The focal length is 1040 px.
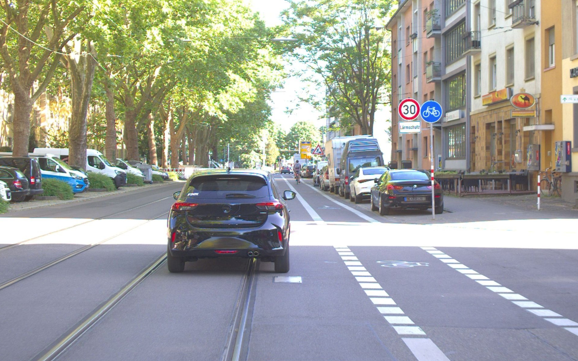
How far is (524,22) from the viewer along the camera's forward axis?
43130mm

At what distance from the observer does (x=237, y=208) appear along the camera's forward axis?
13626mm

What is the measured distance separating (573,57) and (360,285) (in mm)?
23555

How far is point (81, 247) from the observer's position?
19.1 meters

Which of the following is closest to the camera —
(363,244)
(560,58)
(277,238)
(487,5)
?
(277,238)

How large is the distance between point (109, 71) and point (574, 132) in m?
32.6

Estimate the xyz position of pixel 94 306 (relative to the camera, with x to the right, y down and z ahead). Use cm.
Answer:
(-211, 135, 1126)

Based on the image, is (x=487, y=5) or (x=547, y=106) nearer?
(x=547, y=106)

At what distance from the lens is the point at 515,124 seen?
154 ft

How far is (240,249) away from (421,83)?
6534 cm

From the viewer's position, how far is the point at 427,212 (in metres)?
32.3

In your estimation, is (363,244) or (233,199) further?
(363,244)

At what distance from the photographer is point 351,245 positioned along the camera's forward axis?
19.6 m

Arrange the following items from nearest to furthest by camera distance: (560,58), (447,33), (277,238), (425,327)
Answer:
(425,327) → (277,238) → (560,58) → (447,33)

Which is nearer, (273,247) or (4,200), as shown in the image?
(273,247)

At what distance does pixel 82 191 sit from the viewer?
46919mm

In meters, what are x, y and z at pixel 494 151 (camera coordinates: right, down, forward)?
(10.13, -1.41, 51.28)

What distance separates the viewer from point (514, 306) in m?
11.8

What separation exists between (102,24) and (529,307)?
3985cm

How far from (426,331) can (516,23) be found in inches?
1539

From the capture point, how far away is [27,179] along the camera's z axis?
3999 cm

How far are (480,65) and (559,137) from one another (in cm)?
1558

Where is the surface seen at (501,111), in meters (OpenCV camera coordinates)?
(10.16, -3.29, 49.82)
